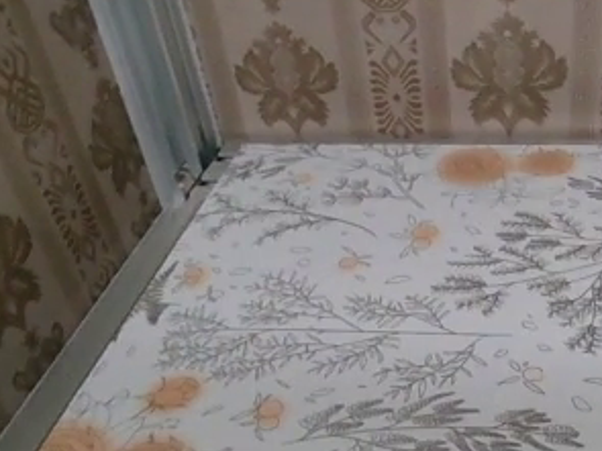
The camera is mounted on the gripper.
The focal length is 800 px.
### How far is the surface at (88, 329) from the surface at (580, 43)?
~31.2 cm

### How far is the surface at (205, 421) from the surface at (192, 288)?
~9.3 cm

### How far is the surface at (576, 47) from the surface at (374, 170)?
~13.6 cm

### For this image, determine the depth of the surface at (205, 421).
~32.5 cm

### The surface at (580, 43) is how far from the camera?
~45.8 cm

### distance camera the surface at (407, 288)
~37.1 cm

